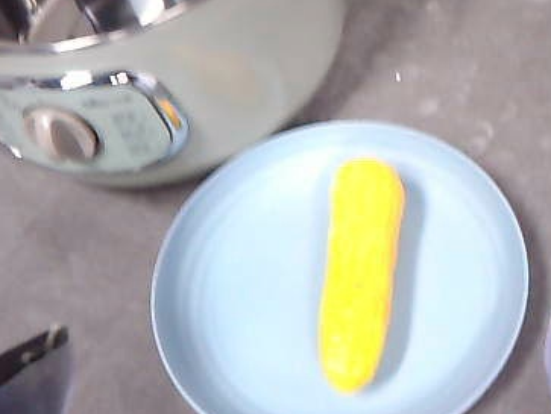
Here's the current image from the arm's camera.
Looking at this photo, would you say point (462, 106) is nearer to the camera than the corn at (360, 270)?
no
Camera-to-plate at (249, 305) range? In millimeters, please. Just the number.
381
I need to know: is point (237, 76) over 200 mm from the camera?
yes
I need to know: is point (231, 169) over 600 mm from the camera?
no
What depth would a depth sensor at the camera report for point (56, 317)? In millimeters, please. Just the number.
413
